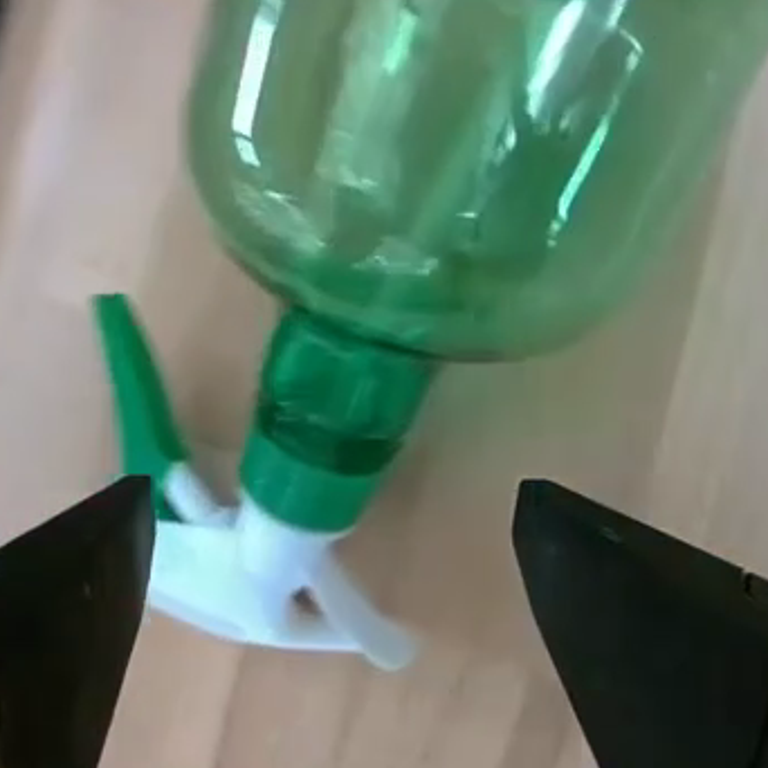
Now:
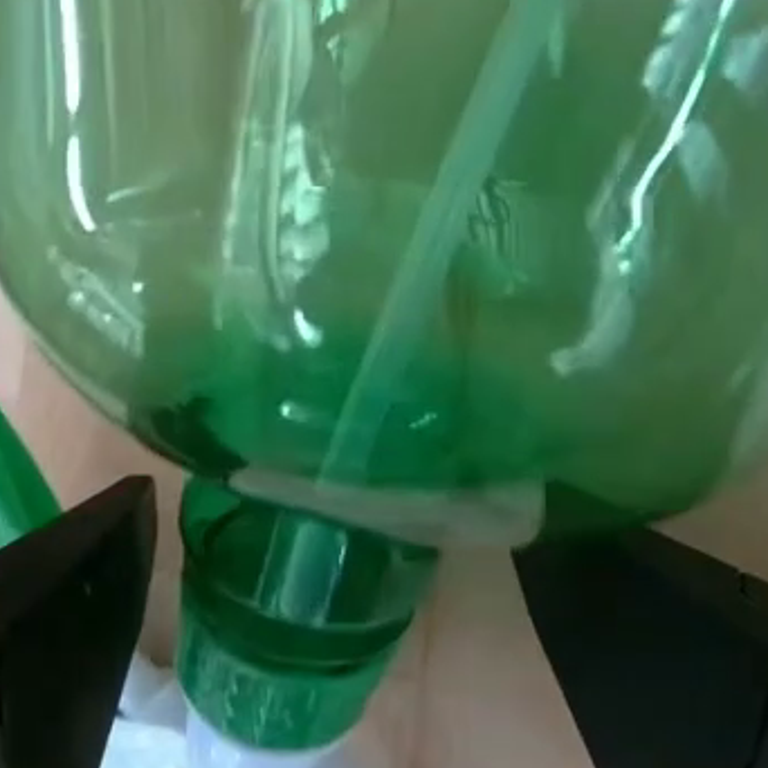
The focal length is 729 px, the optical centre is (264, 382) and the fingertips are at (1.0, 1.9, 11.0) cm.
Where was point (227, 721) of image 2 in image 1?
[272, 506]
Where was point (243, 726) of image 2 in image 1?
[282, 505]
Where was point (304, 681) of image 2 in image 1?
[329, 475]
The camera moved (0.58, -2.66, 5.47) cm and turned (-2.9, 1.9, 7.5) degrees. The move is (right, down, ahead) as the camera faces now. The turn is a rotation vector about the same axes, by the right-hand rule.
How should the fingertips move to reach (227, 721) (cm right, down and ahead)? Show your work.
Match in image 1: (272, 506)
Lens distortion: small
With the camera's turn undone = (272, 506) rotated by (2.9, -1.9, -7.5) degrees = (262, 468)
Shift in y = 468 − 721 = -253 px
Pixels from centre = 468 − 382 = 86 px
Depth = (focal length × move down − pixels from centre × move ahead) / shift = (729 × (-2.66) − 86 × 5.47) / (-253) = (-1939.14 − 470.42) / (-253) = -2409.56 / (-253) = 9.5 cm
Right of the camera = (x − centre x) × depth / focal length = (227 − 264) × 9.5 / 729 = -0.5 cm
Down from the camera = (y − centre y) × depth / focal length = (721 − 382) × 9.5 / 729 = 4.4 cm
Offset = (right, down, depth) − fingertips = (-0.5, 4.4, 9.5) − (1.0, 1.9, 11.0) = (-1.5, 2.5, -1.5) cm
Is that point where the fingertips would close? no
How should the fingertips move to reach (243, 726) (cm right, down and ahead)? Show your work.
Match in image 1: (282, 505)
Lens distortion: small
With the camera's turn undone = (282, 505) rotated by (2.9, -1.9, -7.5) degrees = (271, 466)
Shift in y = 466 − 726 = -260 px
Pixels from centre = 466 − 382 = 84 px
Depth = (focal length × move down − pixels from centre × move ahead) / shift = (729 × (-2.66) − 84 × 5.47) / (-260) = (-1939.14 − 459.48) / (-260) = -2398.62 / (-260) = 9.2 cm
Right of the camera = (x − centre x) × depth / focal length = (243 − 264) × 9.2 / 729 = -0.3 cm
Down from the camera = (y − centre y) × depth / focal length = (726 − 382) × 9.2 / 729 = 4.3 cm
Offset = (right, down, depth) − fingertips = (-0.3, 4.3, 9.2) − (1.0, 1.9, 11.0) = (-1.3, 2.4, -1.8) cm
Is that point where the fingertips would close? maybe
